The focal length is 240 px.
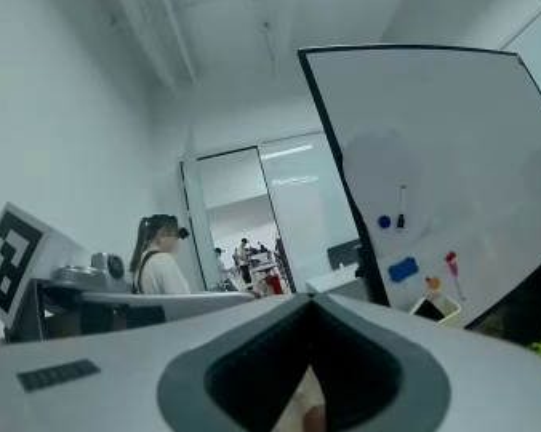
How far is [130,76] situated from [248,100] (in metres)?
1.402

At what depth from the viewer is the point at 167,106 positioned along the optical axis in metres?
2.781

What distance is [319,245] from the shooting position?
2.652 meters

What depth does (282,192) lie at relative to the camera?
272.7 cm

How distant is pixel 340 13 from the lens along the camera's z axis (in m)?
2.189

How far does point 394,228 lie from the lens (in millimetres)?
541

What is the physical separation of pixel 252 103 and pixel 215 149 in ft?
2.448

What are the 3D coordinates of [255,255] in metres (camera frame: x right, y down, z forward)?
(-0.175, 0.447, 2.794)

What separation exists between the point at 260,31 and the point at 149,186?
7.081 feet

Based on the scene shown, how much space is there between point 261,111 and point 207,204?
4.233 feet

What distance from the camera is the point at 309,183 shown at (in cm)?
271.7

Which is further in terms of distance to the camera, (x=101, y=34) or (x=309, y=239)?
(x=309, y=239)

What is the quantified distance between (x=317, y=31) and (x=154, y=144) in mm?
2469

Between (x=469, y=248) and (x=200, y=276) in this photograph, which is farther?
(x=200, y=276)

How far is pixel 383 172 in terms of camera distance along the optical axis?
55.8 cm

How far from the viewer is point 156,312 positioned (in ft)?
0.461

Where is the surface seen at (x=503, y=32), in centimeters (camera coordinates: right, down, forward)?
(233.2, -179.4, 131.5)

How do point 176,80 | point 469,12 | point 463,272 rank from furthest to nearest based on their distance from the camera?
point 176,80 > point 469,12 > point 463,272

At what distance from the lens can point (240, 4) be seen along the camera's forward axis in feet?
6.294

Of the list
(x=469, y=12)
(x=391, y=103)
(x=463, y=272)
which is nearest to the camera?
(x=463, y=272)

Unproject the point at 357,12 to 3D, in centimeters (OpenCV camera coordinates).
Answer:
(100.5, -247.9, 218.0)

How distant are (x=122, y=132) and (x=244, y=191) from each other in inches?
55.24
